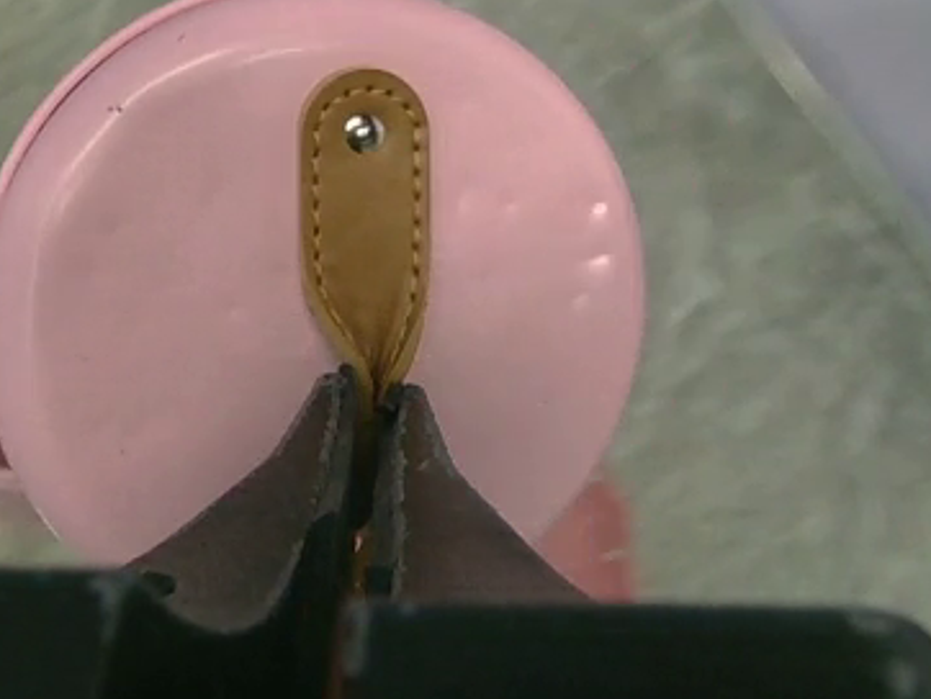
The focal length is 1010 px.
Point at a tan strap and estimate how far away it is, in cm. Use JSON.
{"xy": [363, 134], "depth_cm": 14.6}
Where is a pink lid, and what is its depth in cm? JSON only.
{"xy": [153, 350], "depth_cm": 14.8}
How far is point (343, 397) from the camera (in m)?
0.134
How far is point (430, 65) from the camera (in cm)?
14.9
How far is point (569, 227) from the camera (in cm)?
15.8
